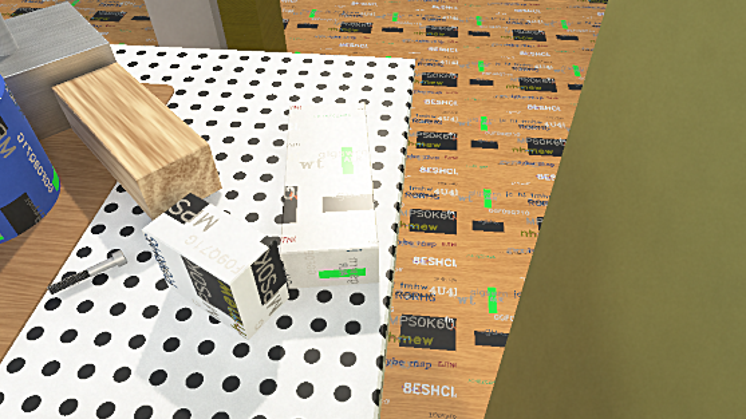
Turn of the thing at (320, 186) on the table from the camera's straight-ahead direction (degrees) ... 3
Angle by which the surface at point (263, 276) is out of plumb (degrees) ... 0
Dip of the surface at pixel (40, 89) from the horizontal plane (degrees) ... 90
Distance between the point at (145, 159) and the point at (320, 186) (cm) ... 11.1
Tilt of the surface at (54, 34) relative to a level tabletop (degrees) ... 0
